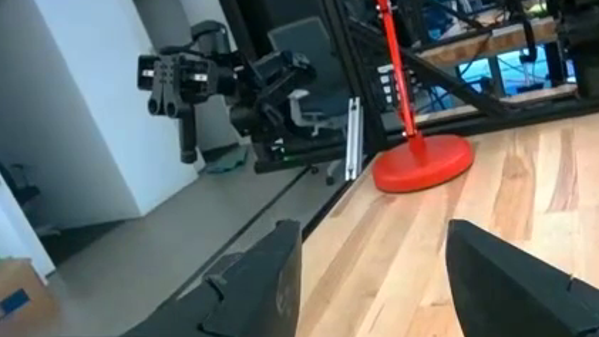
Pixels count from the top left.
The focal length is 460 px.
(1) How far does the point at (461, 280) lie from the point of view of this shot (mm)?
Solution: 93 millimetres
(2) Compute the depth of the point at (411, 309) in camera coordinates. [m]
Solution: 0.398 metres
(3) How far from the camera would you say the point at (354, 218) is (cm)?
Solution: 61.9 centimetres
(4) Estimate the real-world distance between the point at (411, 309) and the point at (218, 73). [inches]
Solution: 22.4 inches
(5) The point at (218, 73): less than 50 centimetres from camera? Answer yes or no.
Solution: no
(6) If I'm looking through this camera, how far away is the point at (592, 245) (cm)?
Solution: 37.5 centimetres
